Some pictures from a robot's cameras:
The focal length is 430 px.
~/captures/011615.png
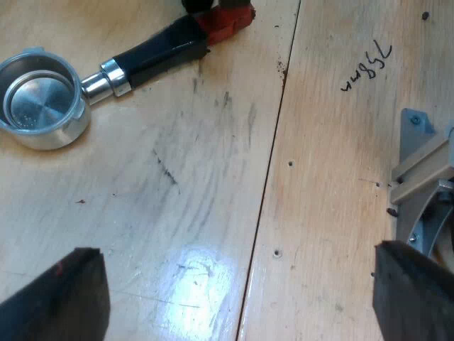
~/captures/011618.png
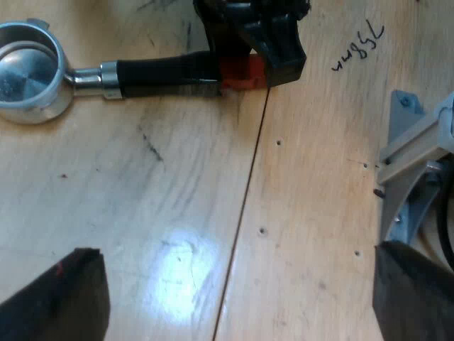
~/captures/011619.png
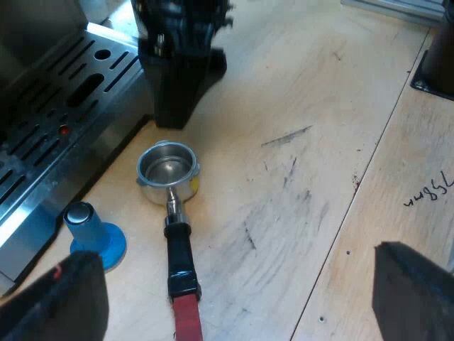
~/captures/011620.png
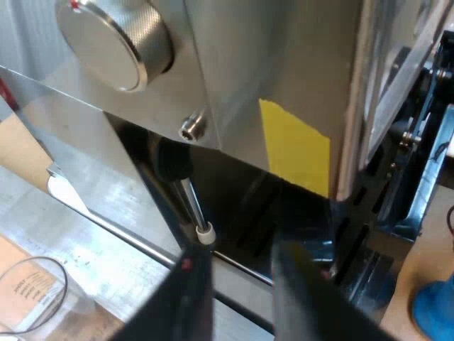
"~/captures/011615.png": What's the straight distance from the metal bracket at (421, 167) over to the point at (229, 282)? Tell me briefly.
Straight line: 154 millimeters.
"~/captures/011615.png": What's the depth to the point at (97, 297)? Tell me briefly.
The point at (97, 297) sits about 110 millimeters away.
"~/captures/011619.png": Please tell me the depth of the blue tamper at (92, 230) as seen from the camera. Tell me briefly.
About 369 millimeters from the camera.
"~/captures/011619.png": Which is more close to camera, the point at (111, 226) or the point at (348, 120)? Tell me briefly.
The point at (111, 226), it seems.
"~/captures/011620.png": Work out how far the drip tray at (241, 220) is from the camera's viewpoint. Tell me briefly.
I'd estimate 351 millimeters.
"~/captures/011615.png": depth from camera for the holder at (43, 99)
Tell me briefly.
It's roughly 299 millimeters from the lens.
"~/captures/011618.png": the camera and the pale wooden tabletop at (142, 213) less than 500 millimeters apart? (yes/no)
yes
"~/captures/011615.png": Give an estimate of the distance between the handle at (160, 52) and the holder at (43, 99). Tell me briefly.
About 89 millimeters.
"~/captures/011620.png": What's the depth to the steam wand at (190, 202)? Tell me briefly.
279 millimeters from the camera.
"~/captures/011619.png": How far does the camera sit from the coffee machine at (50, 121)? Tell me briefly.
441 millimeters, roughly.
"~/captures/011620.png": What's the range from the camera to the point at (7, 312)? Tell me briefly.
It's 287 millimeters away.
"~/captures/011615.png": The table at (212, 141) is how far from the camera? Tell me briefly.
Approximately 328 millimeters.
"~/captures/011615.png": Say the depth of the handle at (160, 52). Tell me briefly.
Maybe 321 millimeters.
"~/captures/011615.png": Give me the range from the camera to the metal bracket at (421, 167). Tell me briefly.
Looks like 299 millimeters.
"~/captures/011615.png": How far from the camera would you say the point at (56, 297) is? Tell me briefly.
Close to 89 millimeters.
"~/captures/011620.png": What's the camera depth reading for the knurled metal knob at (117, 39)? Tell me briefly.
Around 134 millimeters.
